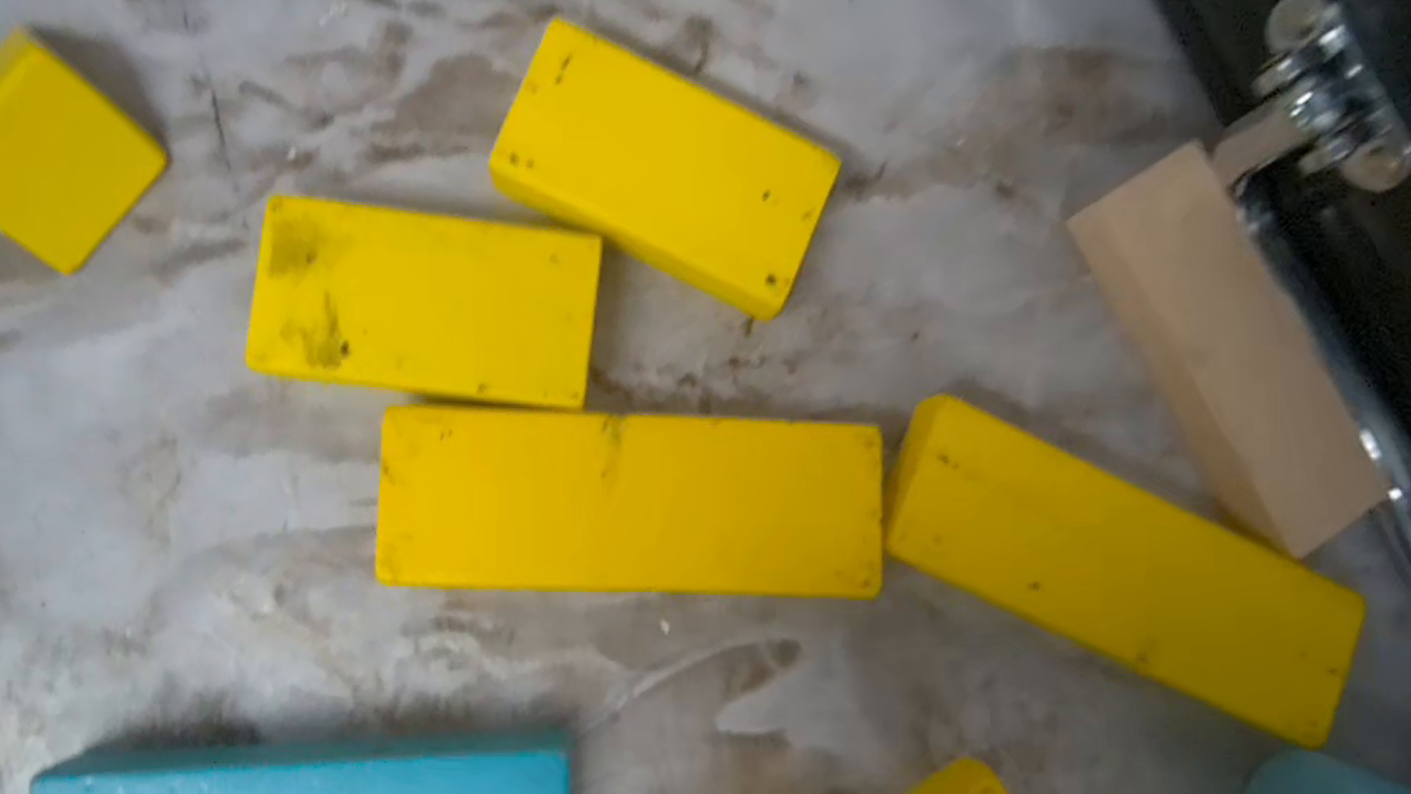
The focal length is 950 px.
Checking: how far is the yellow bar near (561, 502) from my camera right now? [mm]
The camera is 168 mm from the yellow bar near (561, 502).

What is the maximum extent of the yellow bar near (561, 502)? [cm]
Approximately 8.9 cm.

